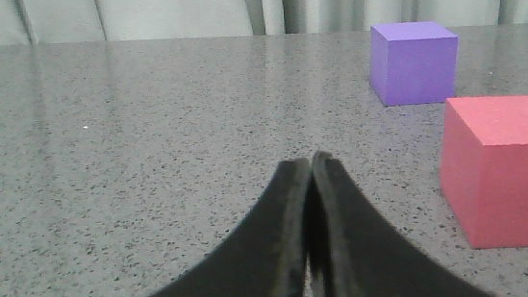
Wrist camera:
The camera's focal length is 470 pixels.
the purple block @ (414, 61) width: 8.1 cm
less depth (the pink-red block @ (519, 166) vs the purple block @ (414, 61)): the pink-red block
